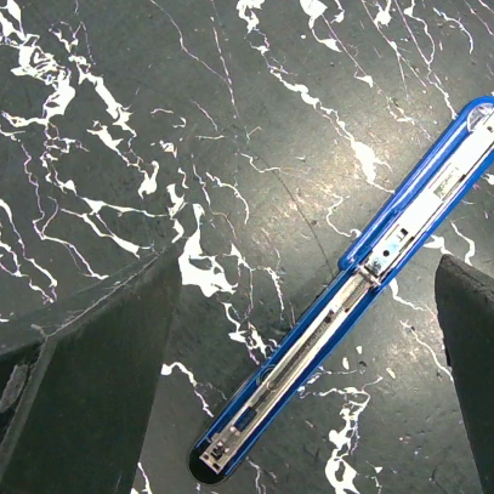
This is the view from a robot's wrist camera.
Lining my fingers up with the blue stapler @ (482,130) takes a sideways move of 10 cm to the right.
Ignoring sideways offset, the blue stapler @ (482,130) is ahead of the fingertips along the approach axis by 14 cm.
